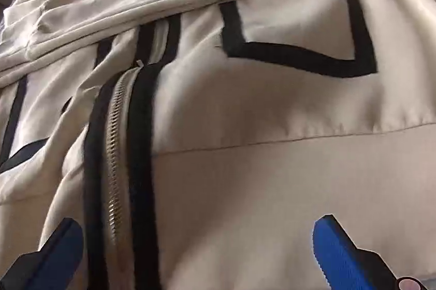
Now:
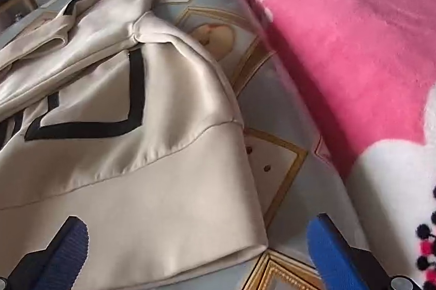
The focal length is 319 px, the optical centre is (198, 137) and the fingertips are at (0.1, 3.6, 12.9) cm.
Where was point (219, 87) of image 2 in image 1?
out of view
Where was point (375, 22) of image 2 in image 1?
out of view
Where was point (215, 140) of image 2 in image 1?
out of view
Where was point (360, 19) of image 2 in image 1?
out of view
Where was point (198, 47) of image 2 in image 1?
out of view
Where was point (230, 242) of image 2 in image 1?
out of view
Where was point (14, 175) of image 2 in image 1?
[211, 102]
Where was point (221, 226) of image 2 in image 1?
out of view
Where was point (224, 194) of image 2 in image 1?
out of view
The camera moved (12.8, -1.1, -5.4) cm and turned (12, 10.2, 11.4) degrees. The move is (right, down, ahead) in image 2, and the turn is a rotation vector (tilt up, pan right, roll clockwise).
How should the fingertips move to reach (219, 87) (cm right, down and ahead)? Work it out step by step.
Same point in image 1: out of view, so can't triangulate
Depth ≈ 22.6 cm
Right of the camera = (x − centre x) × depth ÷ focal length = (219 − 198) × 22.6 ÷ 319 = 1.5 cm
Down from the camera = (y − centre y) × depth ÷ focal length = (87 − 137) × 22.6 ÷ 319 = -3.5 cm
Offset = (right, down, depth) − fingertips = (1.5, -3.5, 22.6) − (0.1, 3.6, 12.9) = (1.4, -7.1, 9.7) cm
Between the fingers? no
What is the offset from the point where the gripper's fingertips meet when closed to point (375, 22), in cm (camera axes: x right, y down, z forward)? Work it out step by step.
Same point in image 1: out of view, so can't triangulate
Depth ≈ 24.5 cm
Right of the camera ≈ 16.1 cm
Down from the camera ≈ -10.5 cm
Offset = (right, down, depth) − fingertips = (16.1, -10.5, 24.5) − (0.1, 3.6, 12.9) = (16.0, -14.1, 11.6) cm
Between the fingers? no
